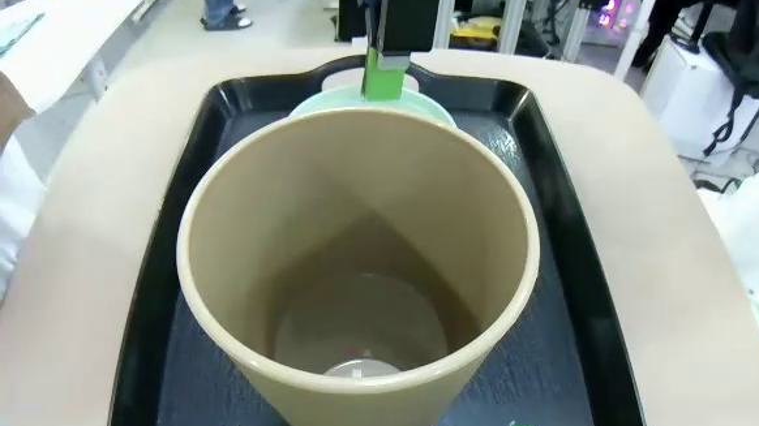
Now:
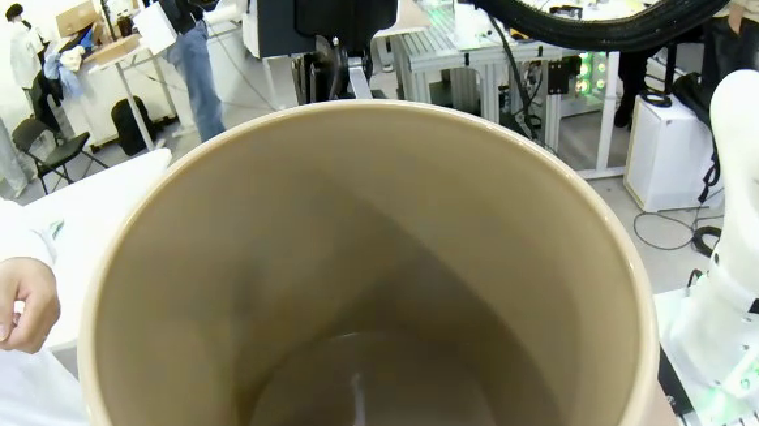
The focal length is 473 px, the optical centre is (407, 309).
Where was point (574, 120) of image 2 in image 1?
[591, 48]
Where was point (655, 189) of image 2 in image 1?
[663, 127]
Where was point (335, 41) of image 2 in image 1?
out of view
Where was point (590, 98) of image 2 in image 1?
[610, 33]
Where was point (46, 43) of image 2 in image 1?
out of view
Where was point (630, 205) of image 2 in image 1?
hidden
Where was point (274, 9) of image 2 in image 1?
out of view
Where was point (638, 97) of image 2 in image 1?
[667, 37]
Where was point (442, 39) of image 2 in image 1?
out of view
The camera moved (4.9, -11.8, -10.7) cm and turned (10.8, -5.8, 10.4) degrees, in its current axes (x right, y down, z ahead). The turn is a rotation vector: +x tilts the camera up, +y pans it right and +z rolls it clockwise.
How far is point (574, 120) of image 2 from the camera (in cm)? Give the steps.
Same point in image 1: (591, 48)
Lens distortion: too large to triangulate
Depth ≈ 254.8 cm
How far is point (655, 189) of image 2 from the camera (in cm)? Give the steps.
Same point in image 1: (663, 127)
Lens distortion: too large to triangulate
Depth ≈ 184.3 cm
